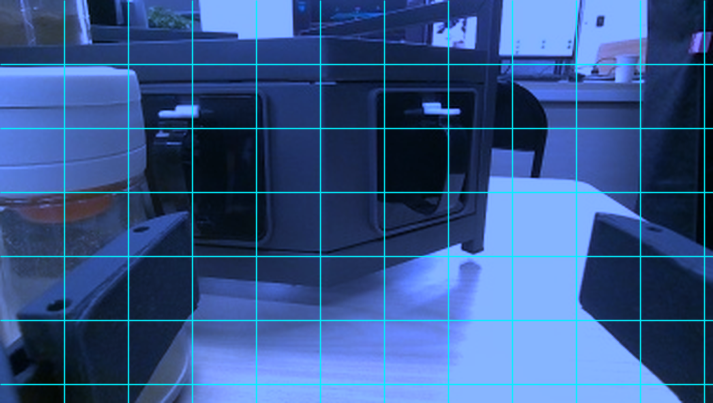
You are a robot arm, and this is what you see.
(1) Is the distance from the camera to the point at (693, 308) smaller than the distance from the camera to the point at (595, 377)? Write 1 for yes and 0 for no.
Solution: 1
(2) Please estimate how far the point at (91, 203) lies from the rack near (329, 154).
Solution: Roughly 10.7 cm
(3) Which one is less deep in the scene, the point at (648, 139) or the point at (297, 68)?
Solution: The point at (297, 68)
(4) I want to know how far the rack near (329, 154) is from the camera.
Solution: Roughly 20.3 cm
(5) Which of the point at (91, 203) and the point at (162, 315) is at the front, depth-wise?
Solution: The point at (162, 315)
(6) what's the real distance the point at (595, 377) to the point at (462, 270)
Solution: Roughly 11.6 cm
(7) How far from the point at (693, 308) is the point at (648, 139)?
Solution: Roughly 142.1 cm
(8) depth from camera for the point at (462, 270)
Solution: Roughly 29.4 cm
